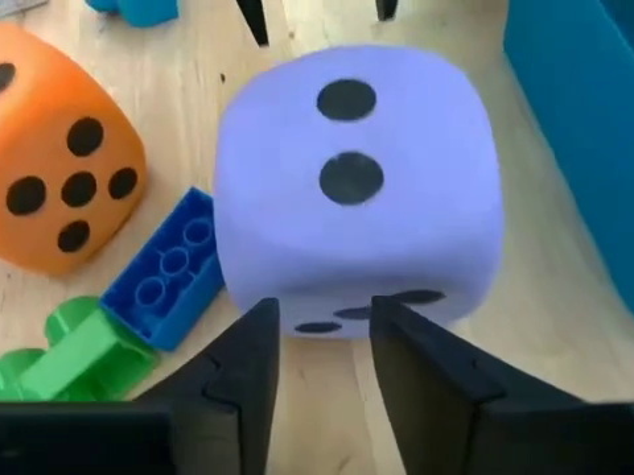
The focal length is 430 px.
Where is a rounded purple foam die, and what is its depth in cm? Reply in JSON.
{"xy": [357, 218], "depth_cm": 10.6}
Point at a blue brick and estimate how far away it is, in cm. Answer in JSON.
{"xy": [157, 297], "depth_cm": 18.0}
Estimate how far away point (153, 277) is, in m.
0.178
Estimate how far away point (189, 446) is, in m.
0.038
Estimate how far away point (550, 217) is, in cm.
18.1
